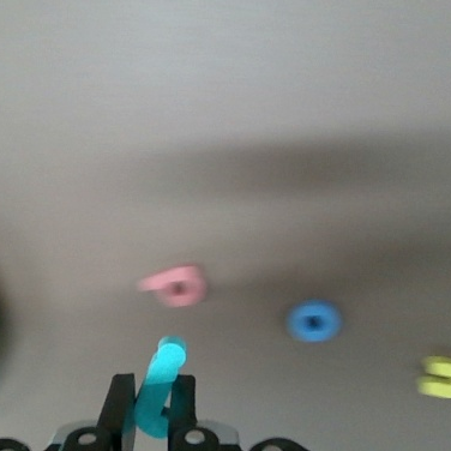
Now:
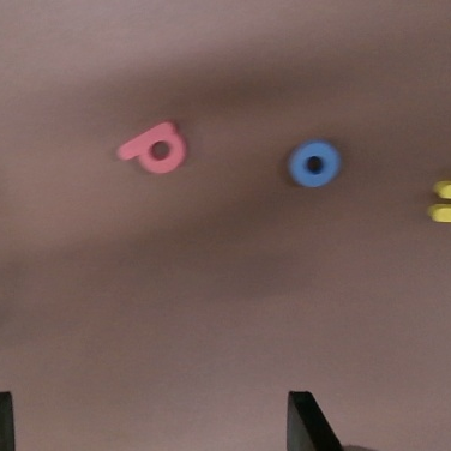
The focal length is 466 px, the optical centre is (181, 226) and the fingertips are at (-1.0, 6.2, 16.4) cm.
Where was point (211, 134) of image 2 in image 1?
[229, 281]
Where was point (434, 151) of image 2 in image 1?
[429, 330]
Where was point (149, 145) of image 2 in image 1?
[168, 283]
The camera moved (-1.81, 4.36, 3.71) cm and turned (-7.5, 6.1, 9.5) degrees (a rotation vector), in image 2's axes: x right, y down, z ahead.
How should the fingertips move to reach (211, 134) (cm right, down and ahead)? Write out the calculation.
In image 1: (229, 281)
Lens distortion: small
Without the rotation = (229, 281) rotated by (7.5, -6.1, -9.5) degrees = (183, 215)
Disparity in y = 215 - 134 = 81 px
Pixels from centre = 215 - 226 = -11 px
Depth = (focal length × move down - pixels from centre × move ahead) / disparity = (466 × 4.36 - (-11) × 3.71) / 81 = (2031.76 - (-40.81)) / 81 = 2072.57 / 81 = 25.6 cm
Right of the camera = (x - centre x) × depth / focal length = (211 - 181) × 25.6 / 466 = 1.6 cm
Down from the camera = (y - centre y) × depth / focal length = (134 - 226) × 25.6 / 466 = -5.1 cm
Offset = (right, down, depth) - fingertips = (1.6, -5.1, 25.6) - (-1.0, 6.2, 16.4) = (2.6, -11.3, 9.2) cm
Is that point where the fingertips would close? no
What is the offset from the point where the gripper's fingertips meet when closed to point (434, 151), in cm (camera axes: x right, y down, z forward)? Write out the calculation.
In image 1: (429, 330)
Lens distortion: small
Without the rotation = (429, 330) rotated by (7.5, -6.1, -9.5) degrees = (373, 229)
Disparity in y = 229 - 151 = 78 px
Pixels from centre = 229 - 226 = 3 px
Depth = (focal length × move down - pixels from centre × move ahead) / disparity = (466 × 4.36 - 3 × 3.71) / 78 = (2031.76 - 11.13) / 78 = 2020.63 / 78 = 25.9 cm
Right of the camera = (x - centre x) × depth / focal length = (434 - 181) × 25.9 / 466 = 14.1 cm
Down from the camera = (y - centre y) × depth / focal length = (151 - 226) × 25.9 / 466 = -4.2 cm
Offset = (right, down, depth) - fingertips = (14.1, -4.2, 25.9) - (-1.0, 6.2, 16.4) = (15.1, -10.4, 9.5) cm
Is that point where the fingertips would close? no
